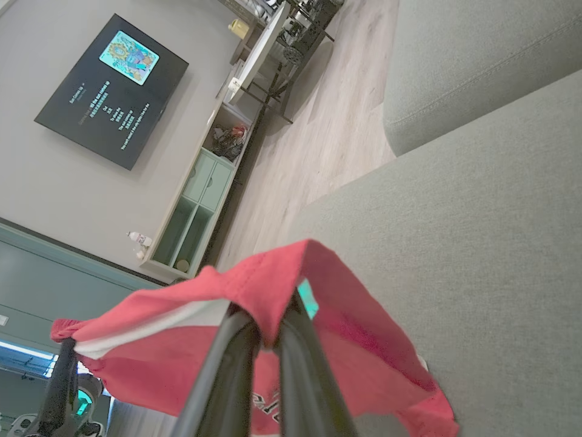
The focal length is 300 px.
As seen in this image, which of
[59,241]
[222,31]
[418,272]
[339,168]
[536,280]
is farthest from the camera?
[222,31]

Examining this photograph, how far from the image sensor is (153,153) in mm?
2526

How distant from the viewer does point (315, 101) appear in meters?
2.12

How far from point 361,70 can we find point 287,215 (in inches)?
35.30

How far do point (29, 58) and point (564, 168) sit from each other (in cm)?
317.6

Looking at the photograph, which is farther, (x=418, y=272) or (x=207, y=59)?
(x=207, y=59)

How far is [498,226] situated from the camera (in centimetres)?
31.1

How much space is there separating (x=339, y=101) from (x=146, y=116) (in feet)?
5.51

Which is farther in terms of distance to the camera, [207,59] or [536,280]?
[207,59]

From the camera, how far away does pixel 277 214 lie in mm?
1783

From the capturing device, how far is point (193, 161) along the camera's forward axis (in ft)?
7.65

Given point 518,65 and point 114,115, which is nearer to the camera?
point 518,65

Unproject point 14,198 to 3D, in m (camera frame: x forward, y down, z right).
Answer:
(1.933, -0.154, -1.968)

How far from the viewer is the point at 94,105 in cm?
230.1

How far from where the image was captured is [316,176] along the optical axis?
1.58m

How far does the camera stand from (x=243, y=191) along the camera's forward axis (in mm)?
2596

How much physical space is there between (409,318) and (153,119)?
2748 millimetres

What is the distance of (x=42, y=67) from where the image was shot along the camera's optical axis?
220.0cm

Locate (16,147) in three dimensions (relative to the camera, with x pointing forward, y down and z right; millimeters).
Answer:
(1998, -529, -1997)

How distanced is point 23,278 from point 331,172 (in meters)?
3.21

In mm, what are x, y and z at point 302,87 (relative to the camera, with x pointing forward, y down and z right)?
(2523, -1052, 88)

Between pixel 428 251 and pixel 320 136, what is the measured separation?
4.974 ft

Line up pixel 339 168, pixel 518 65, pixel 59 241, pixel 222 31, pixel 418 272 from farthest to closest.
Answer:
pixel 222 31
pixel 59 241
pixel 339 168
pixel 518 65
pixel 418 272
